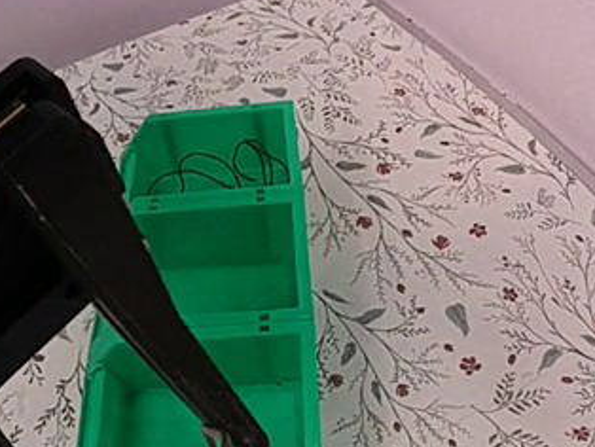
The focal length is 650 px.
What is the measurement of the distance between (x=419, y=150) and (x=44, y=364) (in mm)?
423

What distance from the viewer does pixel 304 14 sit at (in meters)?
0.853

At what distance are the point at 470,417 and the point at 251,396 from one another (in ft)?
0.565

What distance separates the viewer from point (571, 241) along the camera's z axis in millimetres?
578

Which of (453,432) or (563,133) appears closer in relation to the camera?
(453,432)

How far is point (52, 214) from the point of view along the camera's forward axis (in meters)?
0.124

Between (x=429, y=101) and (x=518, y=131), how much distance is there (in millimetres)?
107

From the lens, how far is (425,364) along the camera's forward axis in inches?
19.91

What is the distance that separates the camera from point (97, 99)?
0.756m

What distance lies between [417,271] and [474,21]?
1.138 feet

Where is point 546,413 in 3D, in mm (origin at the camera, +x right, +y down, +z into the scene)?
(200, 145, 471)

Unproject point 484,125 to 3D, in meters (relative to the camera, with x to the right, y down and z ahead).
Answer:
(0.206, -0.106, 0.686)

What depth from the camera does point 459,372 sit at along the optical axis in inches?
19.65

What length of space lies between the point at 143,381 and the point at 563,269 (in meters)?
0.380

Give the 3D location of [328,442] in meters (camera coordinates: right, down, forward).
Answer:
(0.026, 0.163, 0.467)

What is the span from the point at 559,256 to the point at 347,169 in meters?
0.226

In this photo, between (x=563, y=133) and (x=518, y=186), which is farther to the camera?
(x=563, y=133)

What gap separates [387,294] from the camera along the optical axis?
0.551 m

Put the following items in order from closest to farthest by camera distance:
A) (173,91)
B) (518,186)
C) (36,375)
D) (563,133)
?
(36,375) < (518,186) < (563,133) < (173,91)

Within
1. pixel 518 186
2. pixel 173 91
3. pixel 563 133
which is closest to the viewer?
pixel 518 186

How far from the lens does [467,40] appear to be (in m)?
0.765

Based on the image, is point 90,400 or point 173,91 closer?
point 90,400

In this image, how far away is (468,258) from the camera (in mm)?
573
